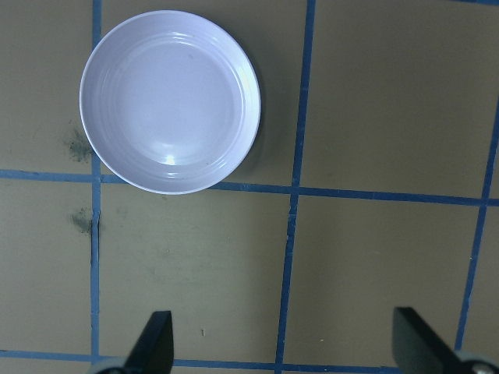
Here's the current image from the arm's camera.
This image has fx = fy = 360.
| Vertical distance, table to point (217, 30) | 2 centimetres. |
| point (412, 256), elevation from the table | 0 centimetres. |
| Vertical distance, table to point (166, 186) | 2 centimetres. |
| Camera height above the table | 44 centimetres. |
